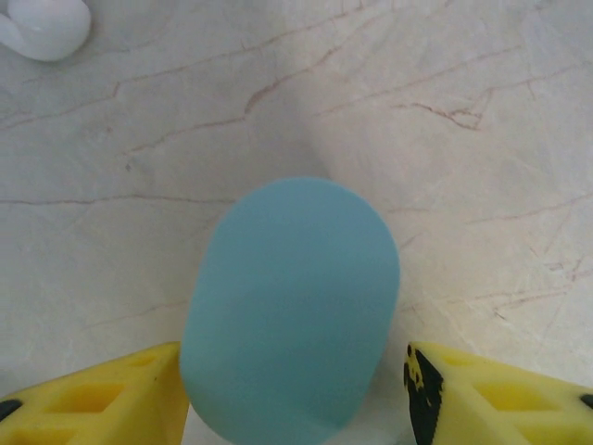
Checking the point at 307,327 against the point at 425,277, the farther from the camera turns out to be the point at 425,277.
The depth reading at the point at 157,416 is 0.07 m.
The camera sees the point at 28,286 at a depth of 0.10 m.
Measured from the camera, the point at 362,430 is 0.10 m away.
